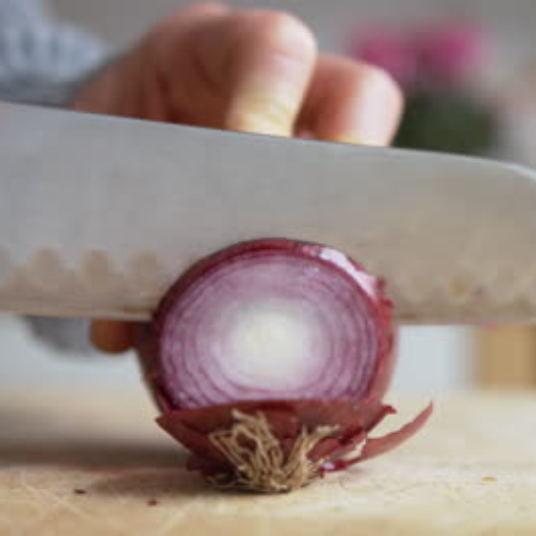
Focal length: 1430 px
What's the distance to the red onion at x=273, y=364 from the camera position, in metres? 0.399 m
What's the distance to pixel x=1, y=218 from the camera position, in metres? 0.408 m
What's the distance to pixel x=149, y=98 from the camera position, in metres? 0.522 m
